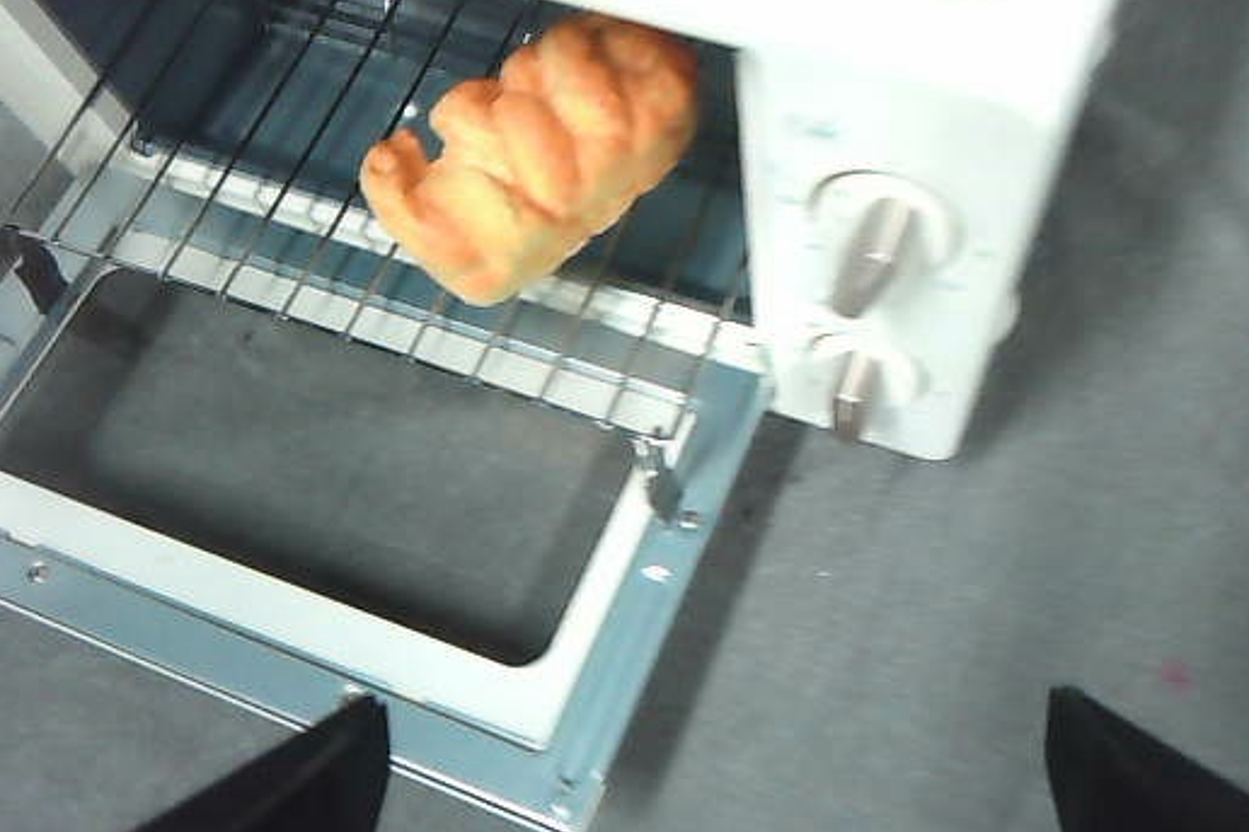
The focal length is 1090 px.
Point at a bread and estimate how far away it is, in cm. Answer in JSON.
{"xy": [582, 124], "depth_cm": 32.4}
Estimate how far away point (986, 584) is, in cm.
38.4
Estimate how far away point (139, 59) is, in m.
0.415
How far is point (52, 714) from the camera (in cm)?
39.1
